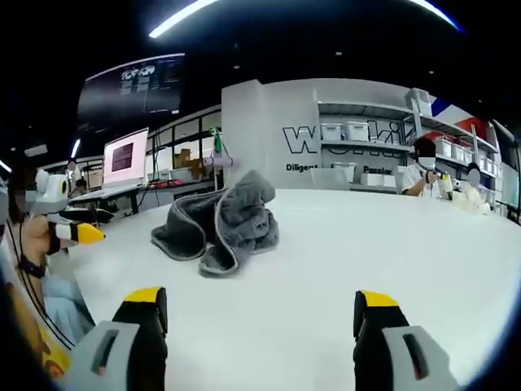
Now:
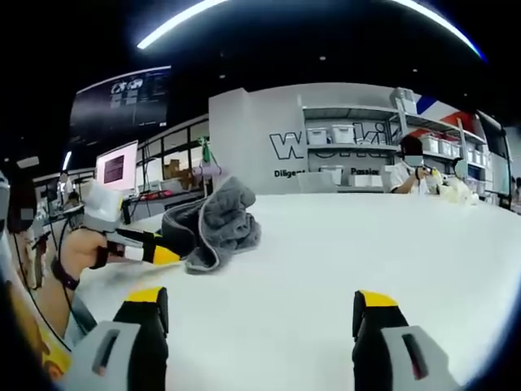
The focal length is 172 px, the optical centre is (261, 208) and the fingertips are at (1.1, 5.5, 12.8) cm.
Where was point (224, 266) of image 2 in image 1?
[242, 269]
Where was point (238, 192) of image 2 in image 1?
[259, 187]
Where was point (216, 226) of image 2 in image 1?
[234, 223]
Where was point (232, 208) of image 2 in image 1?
[252, 204]
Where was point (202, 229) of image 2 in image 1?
[218, 226]
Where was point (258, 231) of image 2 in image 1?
[277, 230]
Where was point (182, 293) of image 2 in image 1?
[191, 295]
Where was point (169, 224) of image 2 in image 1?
[177, 216]
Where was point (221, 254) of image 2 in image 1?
[240, 256]
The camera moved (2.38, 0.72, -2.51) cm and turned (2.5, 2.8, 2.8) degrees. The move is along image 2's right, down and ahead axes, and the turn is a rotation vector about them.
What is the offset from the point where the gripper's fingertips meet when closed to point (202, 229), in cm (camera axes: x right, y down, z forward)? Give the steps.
Match in image 1: (218, 226)
Lens distortion: small
With the camera's turn undone = (218, 226) rotated by (-2.5, -2.8, -2.8) degrees = (210, 236)
Shift in x = 210 - 202 = 8 px, too small to triangulate
Depth ≈ 27.9 cm
Right of the camera ≈ -10.1 cm
Down from the camera ≈ 3.5 cm
Offset = (right, down, depth) - fingertips = (-10.1, 3.5, 27.9) - (1.1, 5.5, 12.8) = (-11.2, -2.0, 15.1) cm
Between the fingers? no
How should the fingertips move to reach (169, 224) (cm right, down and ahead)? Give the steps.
Match in image 1: (177, 216)
Lens distortion: small
With the camera's turn undone = (177, 216) rotated by (-2.5, -2.8, -2.8) degrees = (167, 228)
Shift in y = 228 - 224 = 4 px, too small to triangulate
Depth ≈ 29.7 cm
Right of the camera ≈ -17.8 cm
Down from the camera ≈ 3.0 cm
Offset = (right, down, depth) - fingertips = (-17.8, 3.0, 29.7) - (1.1, 5.5, 12.8) = (-18.9, -2.5, 16.9) cm
Between the fingers? no
